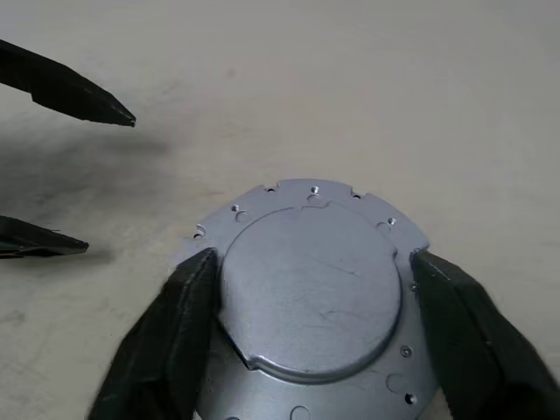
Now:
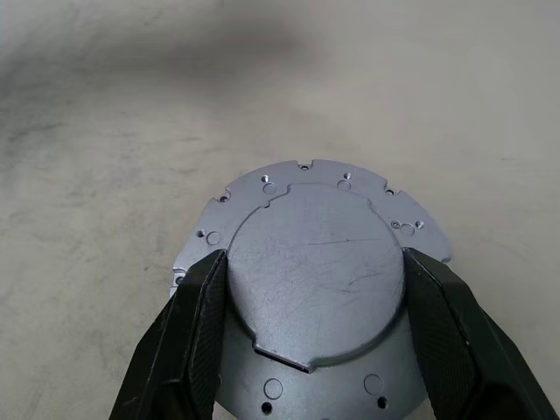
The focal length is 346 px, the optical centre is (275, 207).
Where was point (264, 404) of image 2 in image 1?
out of view
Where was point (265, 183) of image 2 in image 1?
moved
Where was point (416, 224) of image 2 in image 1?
moved
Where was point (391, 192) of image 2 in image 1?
moved
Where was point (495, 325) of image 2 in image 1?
on the gripper
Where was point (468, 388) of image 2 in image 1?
on the gripper
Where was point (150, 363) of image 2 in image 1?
on the gripper
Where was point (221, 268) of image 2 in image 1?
on the gripper
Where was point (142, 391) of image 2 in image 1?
on the gripper
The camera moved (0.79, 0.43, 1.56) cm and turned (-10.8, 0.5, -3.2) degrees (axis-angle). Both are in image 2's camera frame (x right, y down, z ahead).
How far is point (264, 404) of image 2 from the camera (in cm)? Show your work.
Same point in image 1: out of view, so can't triangulate
Estimated depth ≈ 8.3 cm
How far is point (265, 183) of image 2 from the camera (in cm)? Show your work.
Same point in image 1: it moved, so can't triangulate
Estimated depth ≈ 11.7 cm
